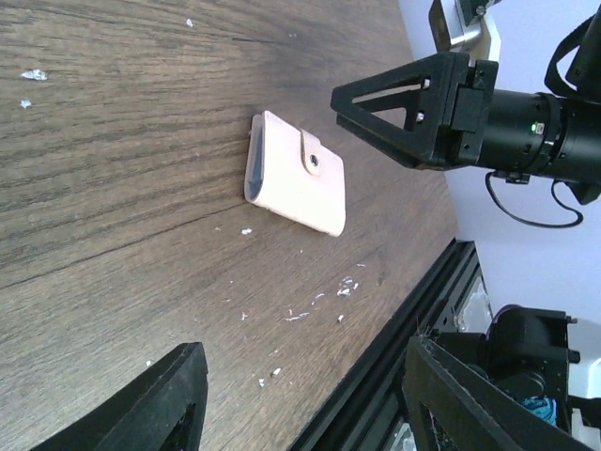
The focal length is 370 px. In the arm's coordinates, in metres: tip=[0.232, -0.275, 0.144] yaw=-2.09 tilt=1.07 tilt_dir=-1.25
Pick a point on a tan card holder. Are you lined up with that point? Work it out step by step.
Tan card holder: at (295, 178)
Where the gripper would land if lowered vertically: (93, 349)
Offset right in the image ≈ 0.120 m
Offset up in the image ≈ 0.123 m
Image right, in the arm's axes = (cos(yaw), sin(yaw)) = (cos(-2.09), sin(-2.09)) = (-0.496, -0.868)
Image up, in the arm's axes = (-sin(yaw), cos(yaw)) = (0.868, -0.496)
Move = offset right × image right + offset up × image up = 0.120 × (-0.496, -0.868) + 0.123 × (0.868, -0.496) = (0.047, -0.165) m
Target = tip + move = (0.232, -0.275) + (0.047, -0.165) = (0.279, -0.440) m
Distance to move = √(0.047² + (-0.165)²) = 0.172 m
Lined up (within 0.02 m)? 0.172 ≥ 0.02, so no
